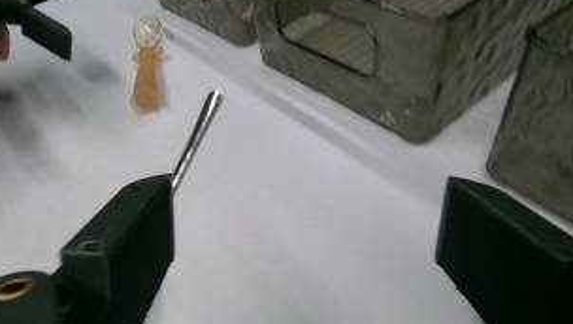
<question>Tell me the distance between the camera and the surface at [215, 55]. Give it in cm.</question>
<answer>Relative to the camera, the surface at [215, 55] sits at a depth of 33.8 cm.</answer>
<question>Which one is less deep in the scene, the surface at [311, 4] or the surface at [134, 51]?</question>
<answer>Of the surface at [311, 4] and the surface at [134, 51], nearest the camera position is the surface at [311, 4].</answer>
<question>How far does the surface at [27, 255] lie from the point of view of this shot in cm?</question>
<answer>The z-distance from the camera to the surface at [27, 255] is 21.7 cm.</answer>
